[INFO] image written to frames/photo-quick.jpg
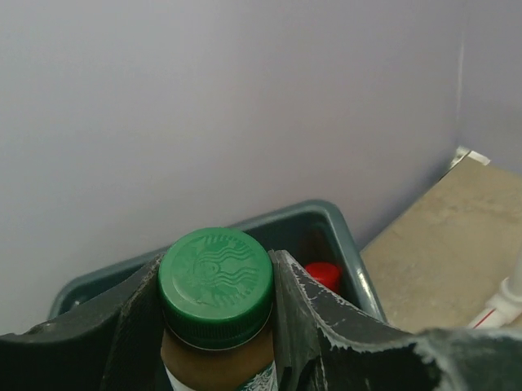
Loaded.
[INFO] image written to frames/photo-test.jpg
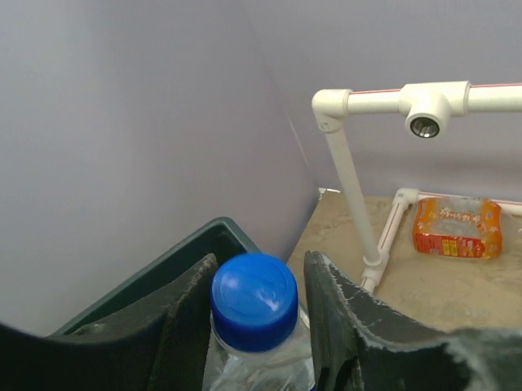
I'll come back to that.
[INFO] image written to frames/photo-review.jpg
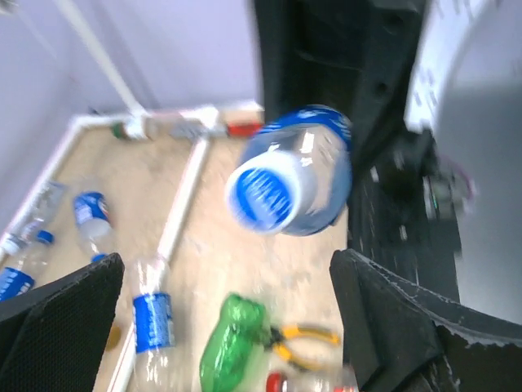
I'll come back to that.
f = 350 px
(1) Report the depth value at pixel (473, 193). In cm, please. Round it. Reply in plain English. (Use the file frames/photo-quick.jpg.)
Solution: Its depth is about 60 centimetres.
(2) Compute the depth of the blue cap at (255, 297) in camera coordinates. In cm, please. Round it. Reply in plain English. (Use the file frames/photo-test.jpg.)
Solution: The camera is 11 centimetres from the blue cap at (255, 297).
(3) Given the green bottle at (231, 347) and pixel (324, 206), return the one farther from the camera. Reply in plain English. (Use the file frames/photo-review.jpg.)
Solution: The green bottle at (231, 347) is farther.
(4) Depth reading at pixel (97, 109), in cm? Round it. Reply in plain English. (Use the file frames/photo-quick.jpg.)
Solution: That's 29 centimetres.
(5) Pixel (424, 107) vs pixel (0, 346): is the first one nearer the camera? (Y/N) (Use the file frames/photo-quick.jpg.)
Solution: N
